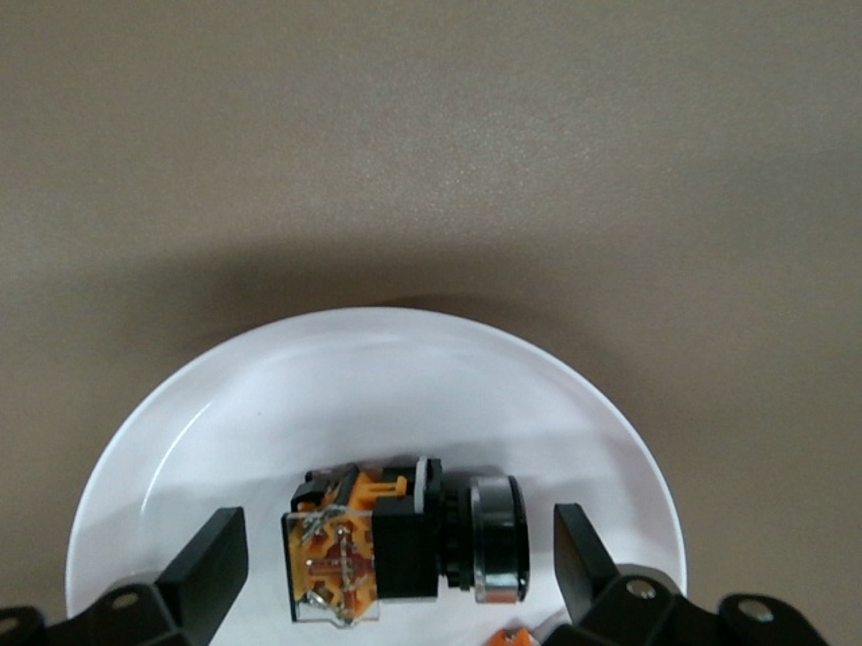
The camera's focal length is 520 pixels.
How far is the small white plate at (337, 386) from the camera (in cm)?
15.1
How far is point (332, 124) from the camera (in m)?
0.151
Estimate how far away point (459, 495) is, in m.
0.154
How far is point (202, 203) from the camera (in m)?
0.154
